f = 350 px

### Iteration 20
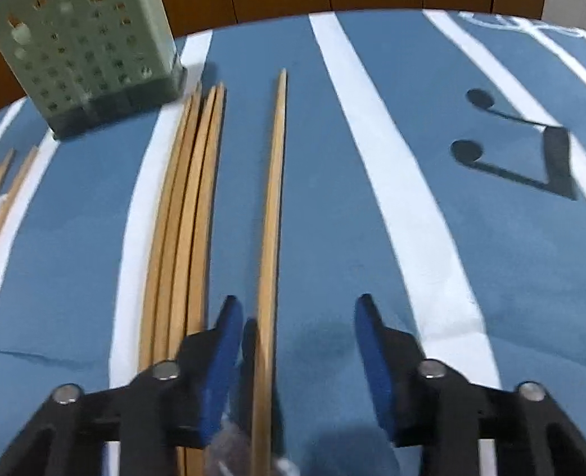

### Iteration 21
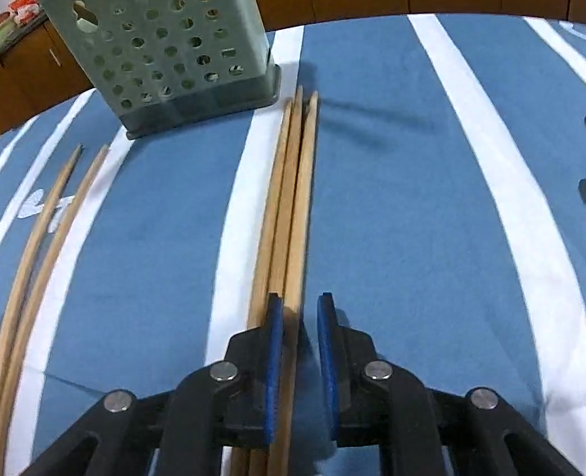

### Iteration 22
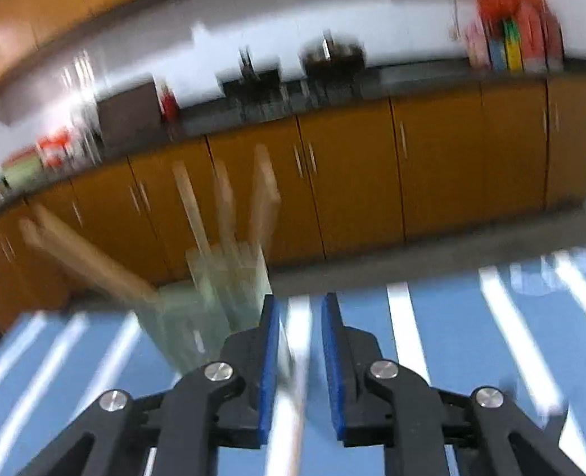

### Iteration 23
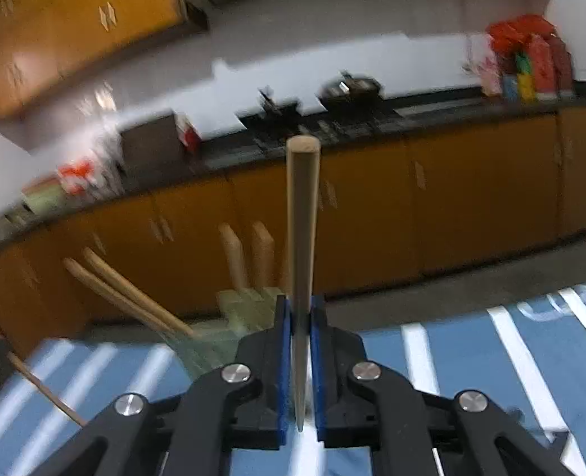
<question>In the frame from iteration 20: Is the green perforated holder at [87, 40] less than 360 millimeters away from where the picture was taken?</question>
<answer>yes</answer>
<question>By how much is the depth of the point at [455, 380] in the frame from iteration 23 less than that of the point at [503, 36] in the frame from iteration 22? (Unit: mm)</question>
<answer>1089 millimeters</answer>
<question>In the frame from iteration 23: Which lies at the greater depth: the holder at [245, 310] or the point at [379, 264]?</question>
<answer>the point at [379, 264]</answer>
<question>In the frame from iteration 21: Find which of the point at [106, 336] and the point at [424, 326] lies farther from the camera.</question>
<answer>the point at [106, 336]</answer>
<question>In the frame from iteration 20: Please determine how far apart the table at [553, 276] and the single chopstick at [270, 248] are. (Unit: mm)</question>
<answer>137 millimeters</answer>
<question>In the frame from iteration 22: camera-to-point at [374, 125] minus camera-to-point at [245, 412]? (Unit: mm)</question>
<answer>1252 millimeters</answer>
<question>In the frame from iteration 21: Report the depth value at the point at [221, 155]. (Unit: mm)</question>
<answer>211 millimeters</answer>
